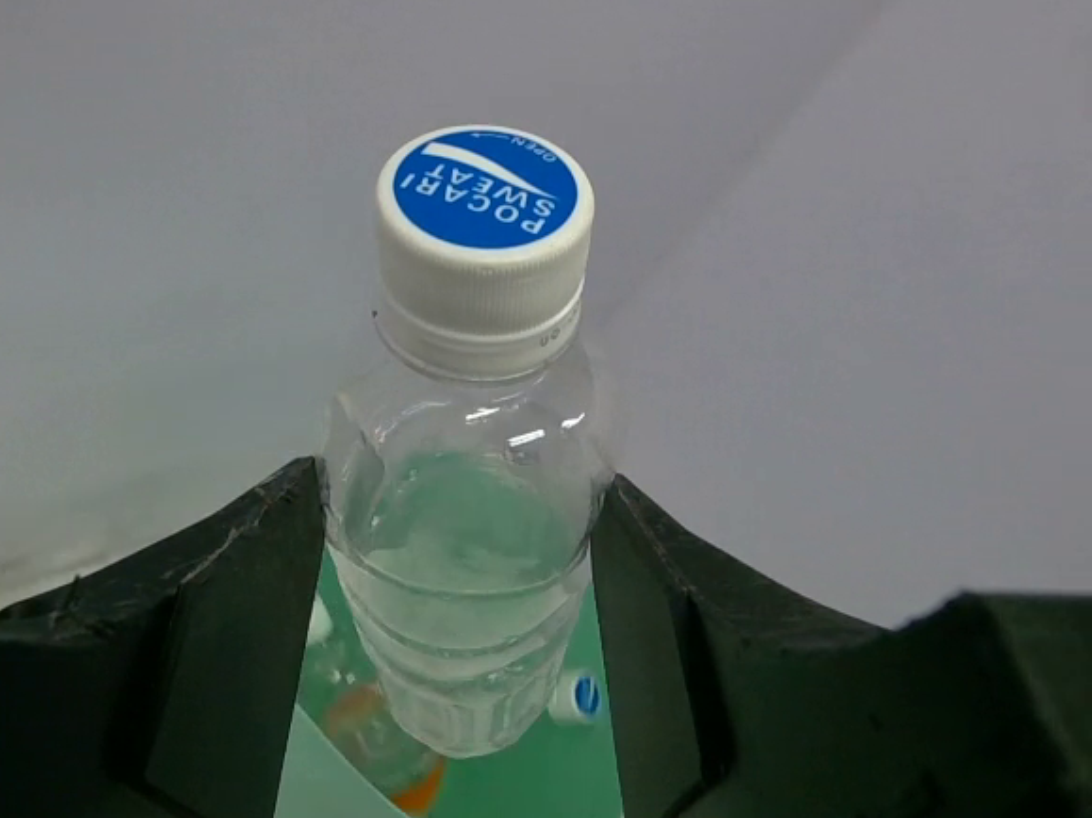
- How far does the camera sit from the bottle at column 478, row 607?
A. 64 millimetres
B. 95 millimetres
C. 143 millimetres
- C
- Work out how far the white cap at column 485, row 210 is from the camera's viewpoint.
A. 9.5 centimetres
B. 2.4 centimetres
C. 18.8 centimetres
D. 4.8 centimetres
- A
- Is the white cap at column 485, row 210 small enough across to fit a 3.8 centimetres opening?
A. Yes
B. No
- A
